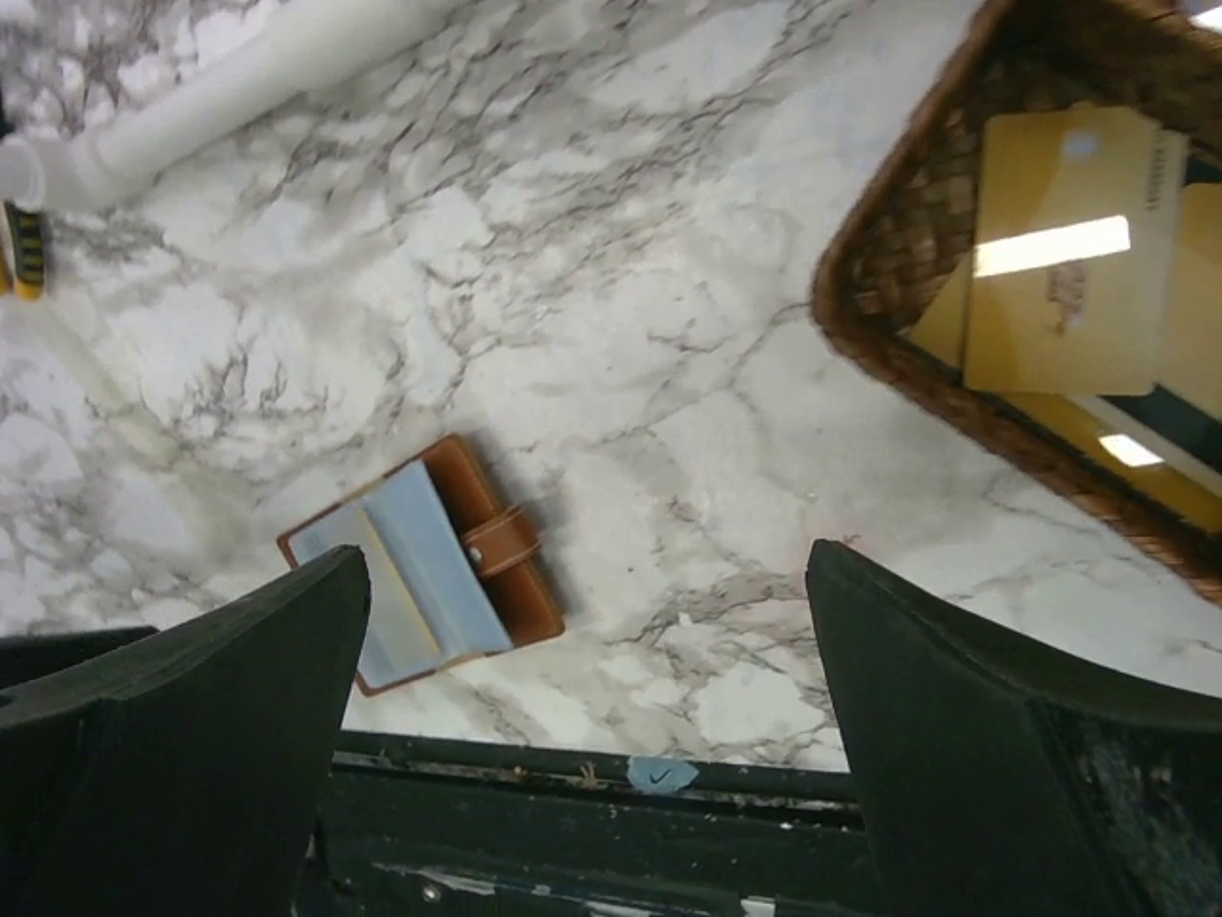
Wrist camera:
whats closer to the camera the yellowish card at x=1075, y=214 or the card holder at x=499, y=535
The yellowish card.
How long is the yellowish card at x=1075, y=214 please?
3.4 inches.
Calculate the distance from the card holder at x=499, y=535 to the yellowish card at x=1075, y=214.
9.4 inches.
